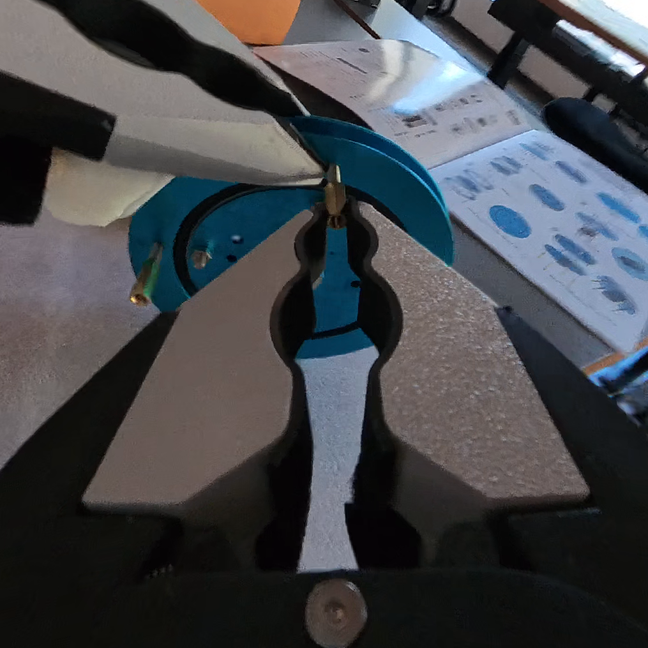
Operator: Please report the distance between the lens and the spot at <644, 341>. Report lengths in centimeters.
Robot: 38.9 cm.
Operator: The spot at <515, 281> vs the shorter stud at <201, 256>, which is nearer the lens?
Robot: The shorter stud at <201, 256>.
Operator: Checking: how far is the spot at <251, 152> from the spot at <128, 137> (centimeters)?
Robot: 3.2 cm.
